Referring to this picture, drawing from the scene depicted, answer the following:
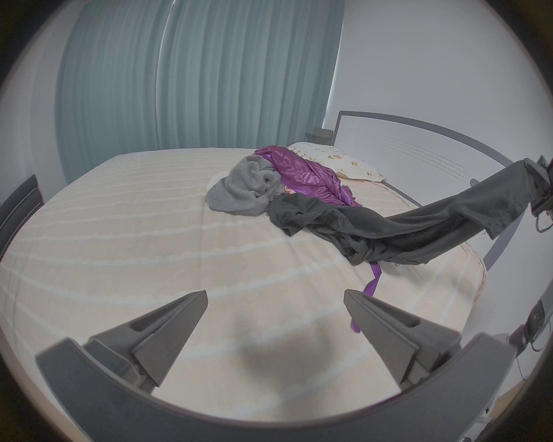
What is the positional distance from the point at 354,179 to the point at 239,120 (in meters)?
1.166

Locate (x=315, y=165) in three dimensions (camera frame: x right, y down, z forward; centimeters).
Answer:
(13.6, -19.3, 49.0)

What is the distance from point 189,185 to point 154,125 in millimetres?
1285

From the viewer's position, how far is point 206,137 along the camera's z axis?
1.245 m

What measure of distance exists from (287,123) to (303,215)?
1.467 metres

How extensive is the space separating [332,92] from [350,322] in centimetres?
184.9

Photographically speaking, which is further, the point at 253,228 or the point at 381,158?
the point at 381,158

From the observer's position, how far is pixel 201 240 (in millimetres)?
269

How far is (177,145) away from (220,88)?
669mm

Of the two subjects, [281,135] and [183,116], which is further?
[281,135]

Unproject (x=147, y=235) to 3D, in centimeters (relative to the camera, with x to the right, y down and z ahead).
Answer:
(-26.7, 3.1, 25.1)

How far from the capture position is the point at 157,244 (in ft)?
0.785

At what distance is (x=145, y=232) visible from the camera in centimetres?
25.4

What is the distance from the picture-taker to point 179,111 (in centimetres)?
102.0

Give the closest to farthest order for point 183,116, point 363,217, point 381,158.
point 363,217, point 381,158, point 183,116

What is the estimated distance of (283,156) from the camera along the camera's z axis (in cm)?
46.7

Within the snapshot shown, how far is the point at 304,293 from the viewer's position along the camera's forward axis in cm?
21.3

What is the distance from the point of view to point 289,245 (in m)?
0.296

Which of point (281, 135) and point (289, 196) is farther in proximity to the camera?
point (281, 135)

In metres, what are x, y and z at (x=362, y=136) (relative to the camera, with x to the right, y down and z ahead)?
(0.647, -0.636, 0.928)

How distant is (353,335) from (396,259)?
0.549 feet

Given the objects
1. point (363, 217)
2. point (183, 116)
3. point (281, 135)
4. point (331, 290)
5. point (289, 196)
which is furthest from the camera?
point (281, 135)

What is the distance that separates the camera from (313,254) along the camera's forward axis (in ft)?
0.932
